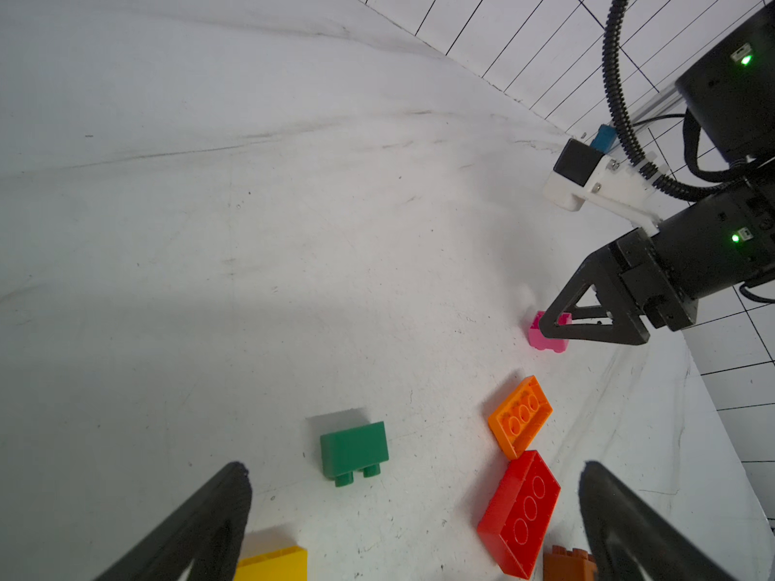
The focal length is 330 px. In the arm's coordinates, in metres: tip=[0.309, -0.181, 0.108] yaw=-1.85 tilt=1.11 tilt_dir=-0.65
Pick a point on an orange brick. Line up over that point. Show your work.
Orange brick: at (516, 422)
Where the gripper would land: (301, 483)
Gap right in the image ≈ 0.155 m
Gap up in the image ≈ 0.039 m
Image right, in the arm's axes = (cos(yaw), sin(yaw)) = (cos(-1.85), sin(-1.85)) = (-0.276, -0.961)
Image up, in the arm's axes = (-sin(yaw), cos(yaw)) = (0.961, -0.276)
Move = gap right * image right + gap up * image up = 0.155 * (-0.276, -0.961) + 0.039 * (0.961, -0.276) = (-0.005, -0.160) m
Target = tip + move = (0.309, -0.181) + (-0.005, -0.160) = (0.304, -0.341) m
Length of the move = sqrt((-0.005)^2 + (-0.160)^2) = 0.160 m
Lined up before moving (within 0.02 m)? 0.160 >= 0.02, so no
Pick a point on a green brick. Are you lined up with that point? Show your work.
Green brick: at (354, 449)
Where the gripper would land: (301, 483)
Gap right in the image ≈ 0.021 m
Gap up in the image ≈ 0.014 m
Image right, in the arm's axes = (cos(yaw), sin(yaw)) = (cos(-1.85), sin(-1.85)) = (-0.276, -0.961)
Image up, in the arm's axes = (-sin(yaw), cos(yaw)) = (0.961, -0.276)
Move = gap right * image right + gap up * image up = 0.021 * (-0.276, -0.961) + 0.014 * (0.961, -0.276) = (0.008, -0.024) m
Target = tip + move = (0.309, -0.181) + (0.008, -0.024) = (0.317, -0.205) m
Length of the move = sqrt(0.008^2 + (-0.024)^2) = 0.025 m
Lined up (within 0.02 m)? 0.025 >= 0.02, so no
